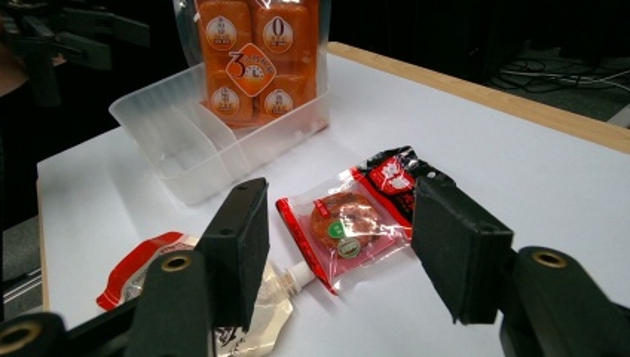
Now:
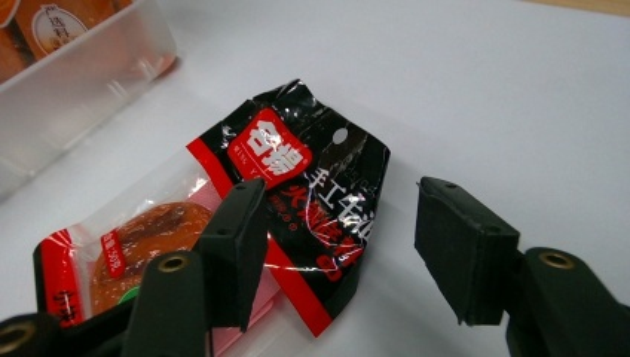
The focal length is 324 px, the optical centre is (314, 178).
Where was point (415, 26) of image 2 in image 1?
[471, 127]
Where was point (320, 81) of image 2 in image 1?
[414, 148]
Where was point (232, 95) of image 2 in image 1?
[363, 147]
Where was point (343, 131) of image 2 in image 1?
[433, 173]
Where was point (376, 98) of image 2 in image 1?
[446, 162]
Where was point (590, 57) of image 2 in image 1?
[565, 159]
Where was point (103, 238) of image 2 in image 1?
[314, 202]
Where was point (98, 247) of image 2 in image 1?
[310, 205]
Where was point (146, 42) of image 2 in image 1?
[320, 113]
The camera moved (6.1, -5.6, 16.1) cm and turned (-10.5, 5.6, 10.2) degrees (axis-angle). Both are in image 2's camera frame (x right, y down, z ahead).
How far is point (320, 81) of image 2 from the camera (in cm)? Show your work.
Same point in image 1: (414, 148)
Lens distortion: small
Without the rotation = (414, 148) rotated by (10.5, -5.6, -10.2) degrees = (371, 73)
Disparity in x = 371 - 320 = 51 px
Pixels from centre = 371 - 314 = 57 px
Depth = (focal length · move right - pixels from centre · move ahead) / disparity = (324 · 6.1 - 57 · 16.1) / 51 = (1976.4 - 917.7) / 51 = 1058.7 / 51 = 20.8 cm
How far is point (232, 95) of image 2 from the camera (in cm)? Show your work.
Same point in image 1: (363, 147)
Lens distortion: small
Without the rotation = (363, 147) rotated by (10.5, -5.6, -10.2) degrees = (320, 80)
Disparity in x = 320 - 232 = 88 px
Pixels from centre = 320 - 314 = 6 px
Depth = (focal length · move right - pixels from centre · move ahead) / disparity = (324 · 6.1 - 6 · 16.1) / 88 = (1976.4 - 96.6) / 88 = 1879.8 / 88 = 21.4 cm
